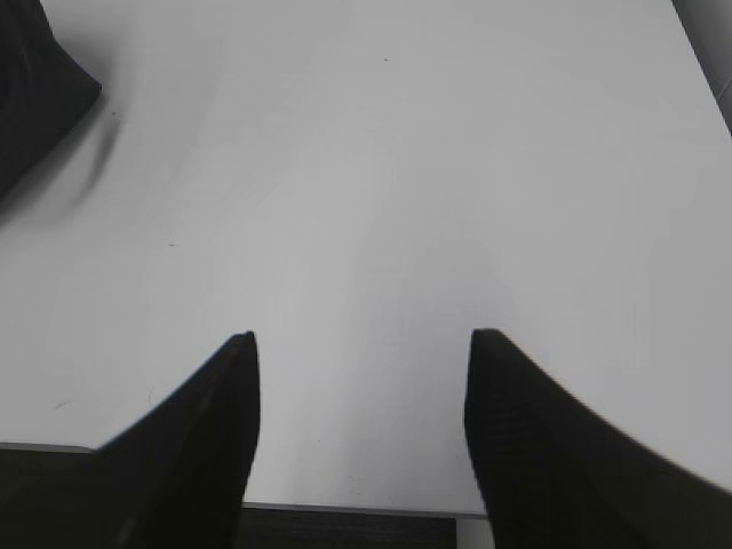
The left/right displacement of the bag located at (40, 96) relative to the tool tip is 0.227 meters left.
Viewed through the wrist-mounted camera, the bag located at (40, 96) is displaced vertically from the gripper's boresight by 0.007 meters up.
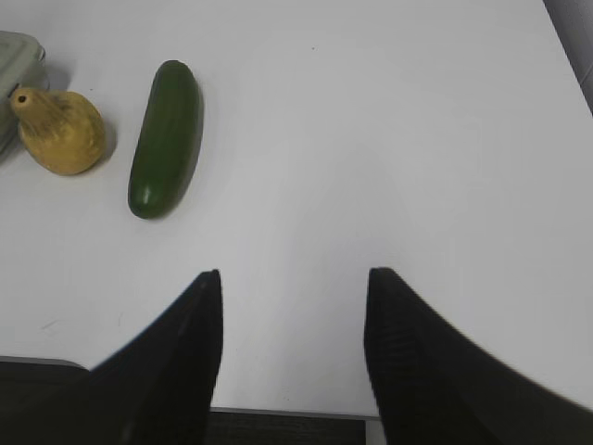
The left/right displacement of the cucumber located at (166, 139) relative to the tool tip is 0.107 meters left.
